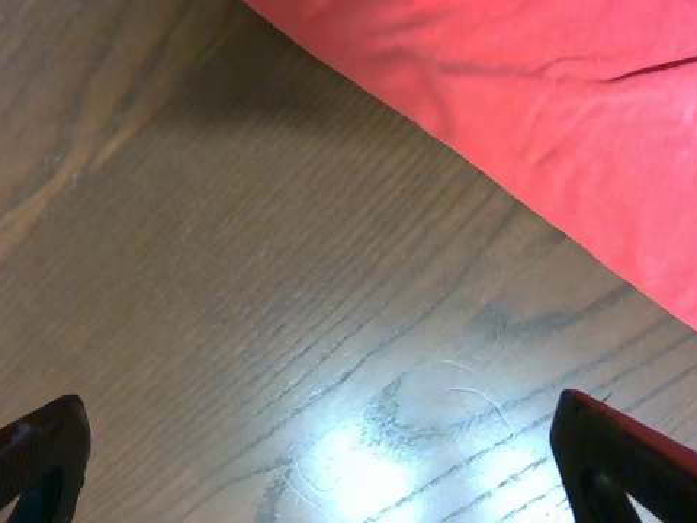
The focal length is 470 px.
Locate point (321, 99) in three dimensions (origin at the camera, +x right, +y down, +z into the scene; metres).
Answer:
(-0.013, -0.077, 0.223)

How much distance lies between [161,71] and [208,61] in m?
0.024

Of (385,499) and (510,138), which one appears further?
(385,499)

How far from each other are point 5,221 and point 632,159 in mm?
310

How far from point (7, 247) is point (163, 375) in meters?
0.106

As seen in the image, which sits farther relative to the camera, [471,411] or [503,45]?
[471,411]

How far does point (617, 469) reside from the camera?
7.6cm

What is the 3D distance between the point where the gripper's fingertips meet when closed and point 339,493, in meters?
0.172

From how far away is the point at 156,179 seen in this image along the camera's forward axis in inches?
9.02

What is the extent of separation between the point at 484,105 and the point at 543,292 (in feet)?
0.302

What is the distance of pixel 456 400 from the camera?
0.237 m

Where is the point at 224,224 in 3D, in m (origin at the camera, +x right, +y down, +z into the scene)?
(-0.062, -0.018, 0.231)

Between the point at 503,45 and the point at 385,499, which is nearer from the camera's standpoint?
the point at 503,45

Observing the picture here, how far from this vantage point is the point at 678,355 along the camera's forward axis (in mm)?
231

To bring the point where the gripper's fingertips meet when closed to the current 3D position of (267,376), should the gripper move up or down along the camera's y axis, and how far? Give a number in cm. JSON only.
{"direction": "down", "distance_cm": 2.4}

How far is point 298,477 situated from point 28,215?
0.196 metres

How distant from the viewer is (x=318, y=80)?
0.222 meters

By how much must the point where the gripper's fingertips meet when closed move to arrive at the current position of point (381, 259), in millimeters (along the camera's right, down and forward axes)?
(22, -35, 136)

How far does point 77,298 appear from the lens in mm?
237

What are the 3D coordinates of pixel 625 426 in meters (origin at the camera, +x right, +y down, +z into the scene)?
(0.045, 0.027, 0.079)

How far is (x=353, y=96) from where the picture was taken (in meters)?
0.223

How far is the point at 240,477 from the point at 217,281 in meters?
0.105

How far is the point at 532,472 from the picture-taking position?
240 mm

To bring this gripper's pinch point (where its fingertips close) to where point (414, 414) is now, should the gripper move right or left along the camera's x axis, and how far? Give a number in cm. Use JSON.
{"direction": "right", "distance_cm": 3.9}

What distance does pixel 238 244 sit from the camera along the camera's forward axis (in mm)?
231
